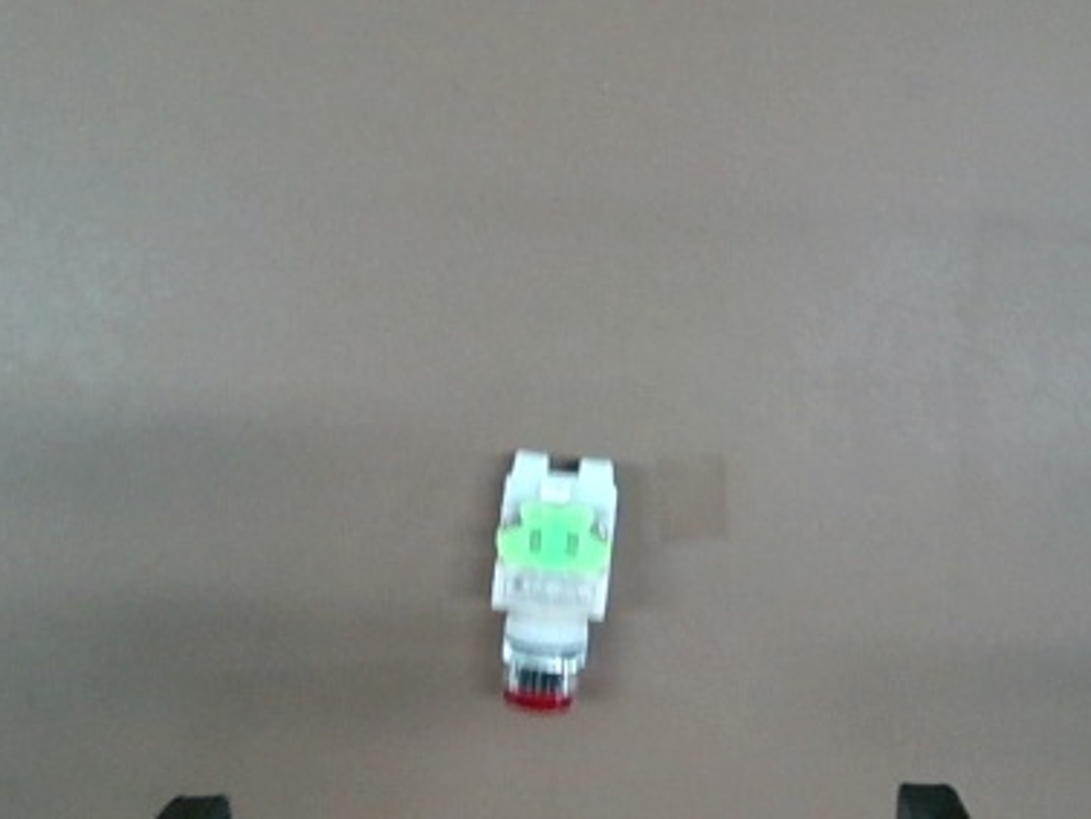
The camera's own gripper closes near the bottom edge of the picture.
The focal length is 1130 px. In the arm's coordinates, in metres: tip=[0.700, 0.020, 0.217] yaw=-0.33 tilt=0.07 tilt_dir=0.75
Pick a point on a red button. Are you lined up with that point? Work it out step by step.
Red button: pixel (551, 577)
Where the gripper would land: (591, 571)
Error right in the picture ≈ -0.013 m
Error up in the picture ≈ -0.001 m
Picture right, in the arm's axes = (cos(yaw), sin(yaw)) = (cos(-0.33), sin(-0.33)) = (0.946, -0.324)
Picture up, in the arm's axes = (-sin(yaw), cos(yaw)) = (0.324, 0.946)
Move = error right × picture right + error up × picture up = -0.013 × (0.946, -0.324) + (-0.001) × (0.324, 0.946) = (-0.013, 0.003) m
Target = tip + move = (0.700, 0.020) + (-0.013, 0.003) = (0.687, 0.023) m
Distance to move = √((-0.013)² + 0.003²) = 0.013 m
Lined up (within 0.02 m)? 0.013 < 0.02, so yes
